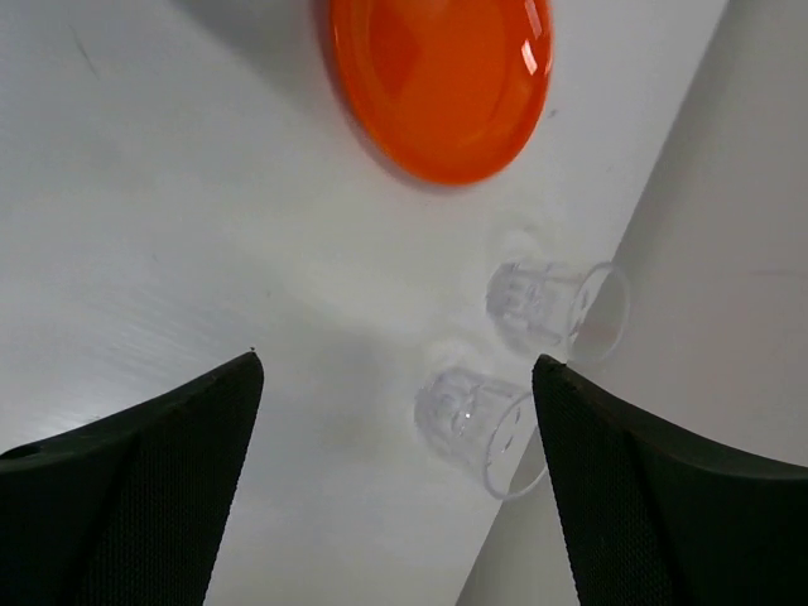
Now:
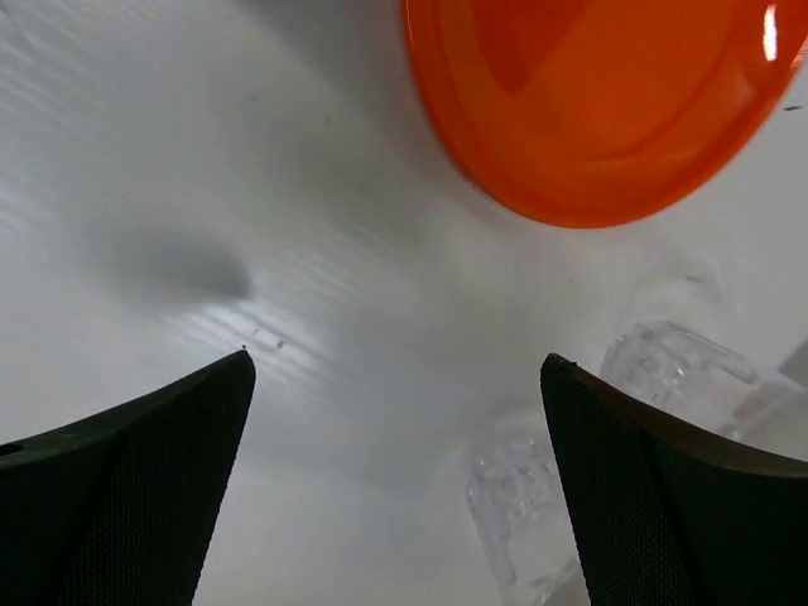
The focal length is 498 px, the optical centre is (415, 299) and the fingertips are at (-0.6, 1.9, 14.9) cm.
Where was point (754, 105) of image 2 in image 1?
[534, 96]
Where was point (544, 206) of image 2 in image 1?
[432, 168]
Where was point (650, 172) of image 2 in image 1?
[490, 142]
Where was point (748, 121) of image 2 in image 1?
[533, 107]
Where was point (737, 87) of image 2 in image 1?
[522, 87]
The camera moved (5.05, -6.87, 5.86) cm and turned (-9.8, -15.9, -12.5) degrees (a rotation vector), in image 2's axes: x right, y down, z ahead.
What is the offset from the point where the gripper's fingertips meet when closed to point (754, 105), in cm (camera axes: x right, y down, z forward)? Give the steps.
In image 1: (534, 96)
Lens distortion: small
Corrected for the turn = (534, 96) rotated by (9.8, 15.9, 12.5) degrees = (779, 7)
Shift in y = 7 − 105 = -98 px
Pixels from centre = 7 − 299 = -292 px
Depth = (focal length × move down − pixels from centre × move ahead) ÷ shift = (498 × (-6.87) − (-292) × 5.86) ÷ (-98) = (-3421.26 − (-1711.12)) ÷ (-98) = -1710.14 ÷ (-98) = 17.5 cm
Right of the camera ≈ 12.1 cm
Down from the camera ≈ -6.9 cm
From the fingertips = (right, down, depth) − fingertips = (12.1, -6.9, 17.5) − (-0.6, 1.9, 14.9) = (12.7, -8.8, 2.6) cm
If I closed now, would that point be between the fingertips? no
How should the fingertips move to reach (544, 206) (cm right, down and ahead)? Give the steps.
In image 1: (432, 168)
Lens distortion: small
Corrected for the turn = (432, 168) rotated by (9.8, 15.9, 12.5) degrees = (623, 85)
Shift in y = 85 − 206 = -121 px
Pixels from centre = 85 − 299 = -214 px
Depth = (focal length × move down − pixels from centre × move ahead) ÷ shift = (498 × (-6.87) − (-214) × 5.86) ÷ (-121) = (-3421.26 − (-1254.04)) ÷ (-121) = -2167.22 ÷ (-121) = 17.9 cm
Right of the camera = (x − centre x) × depth ÷ focal length = (544 − 415) × 17.9 ÷ 498 = 4.6 cm
Down from the camera = (y − centre y) × depth ÷ focal length = (206 − 299) × 17.9 ÷ 498 = -3.3 cm
From the fingertips = (right, down, depth) − fingertips = (4.6, -3.3, 17.9) − (-0.6, 1.9, 14.9) = (5.2, -5.2, 3.0) cm
If I closed now, would that point be between the fingertips? no
